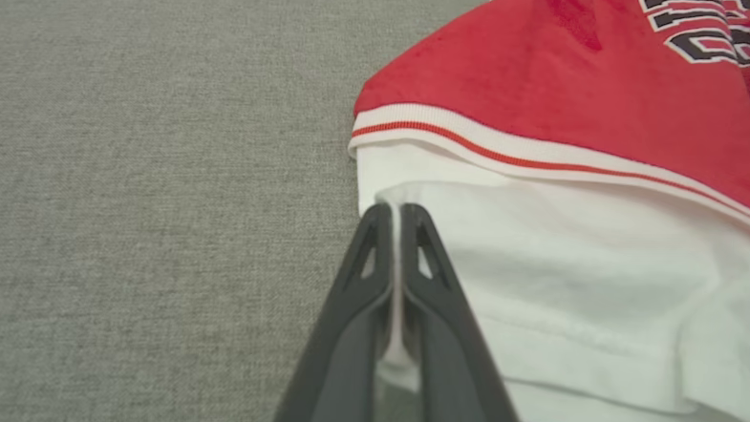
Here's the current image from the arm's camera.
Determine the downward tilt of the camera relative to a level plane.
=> 53°
